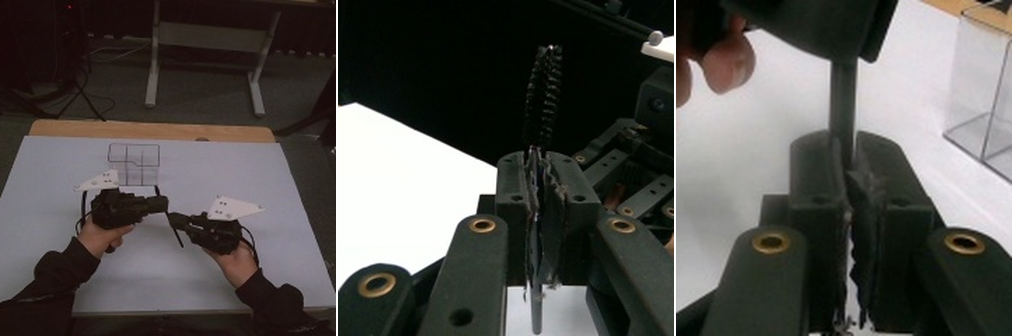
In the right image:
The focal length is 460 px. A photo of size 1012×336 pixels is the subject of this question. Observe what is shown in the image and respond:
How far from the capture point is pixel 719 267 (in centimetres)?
27.4

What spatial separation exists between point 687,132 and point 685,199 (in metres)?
0.08

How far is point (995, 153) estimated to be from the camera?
1.090 ft

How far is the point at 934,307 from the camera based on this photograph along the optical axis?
0.239ft

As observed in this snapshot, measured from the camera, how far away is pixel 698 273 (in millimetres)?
271

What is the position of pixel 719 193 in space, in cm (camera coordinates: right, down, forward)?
(-9.0, 1.8, 32.3)

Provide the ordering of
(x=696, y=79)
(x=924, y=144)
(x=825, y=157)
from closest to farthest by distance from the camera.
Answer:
(x=825, y=157), (x=924, y=144), (x=696, y=79)

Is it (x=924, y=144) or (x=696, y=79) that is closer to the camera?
(x=924, y=144)

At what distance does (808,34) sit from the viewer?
0.313 feet

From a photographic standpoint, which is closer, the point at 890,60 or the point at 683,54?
the point at 683,54

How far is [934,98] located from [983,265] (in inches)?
14.24

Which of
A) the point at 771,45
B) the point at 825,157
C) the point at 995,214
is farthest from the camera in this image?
the point at 771,45

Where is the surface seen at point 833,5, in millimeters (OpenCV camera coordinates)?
(-2, -33, 92)

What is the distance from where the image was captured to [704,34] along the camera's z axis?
16.5cm

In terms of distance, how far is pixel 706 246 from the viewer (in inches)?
11.32

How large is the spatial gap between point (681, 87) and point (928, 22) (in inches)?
16.51

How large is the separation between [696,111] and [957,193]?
23.7cm

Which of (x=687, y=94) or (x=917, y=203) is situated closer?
(x=917, y=203)

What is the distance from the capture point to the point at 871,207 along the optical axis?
0.262 feet

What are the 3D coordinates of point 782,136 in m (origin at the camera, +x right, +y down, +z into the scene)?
(-0.051, -0.026, 0.375)

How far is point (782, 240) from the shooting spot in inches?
2.84

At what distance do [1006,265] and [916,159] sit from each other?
28.4cm
